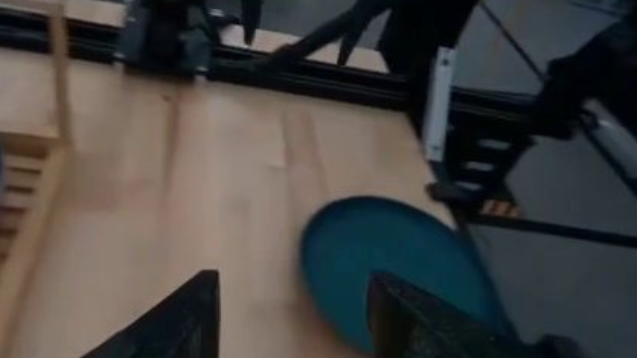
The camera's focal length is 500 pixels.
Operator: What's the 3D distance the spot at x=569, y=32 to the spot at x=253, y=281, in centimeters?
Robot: Around 388.8 cm.
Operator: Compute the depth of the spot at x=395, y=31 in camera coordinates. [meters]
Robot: Around 0.788 m.
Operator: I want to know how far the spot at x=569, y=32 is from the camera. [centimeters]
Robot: Around 372.7 cm.
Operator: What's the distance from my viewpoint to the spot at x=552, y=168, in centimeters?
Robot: Around 265.2 cm.
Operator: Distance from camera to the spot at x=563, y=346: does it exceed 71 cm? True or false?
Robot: False.
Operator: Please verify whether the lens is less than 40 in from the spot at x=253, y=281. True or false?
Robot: True.
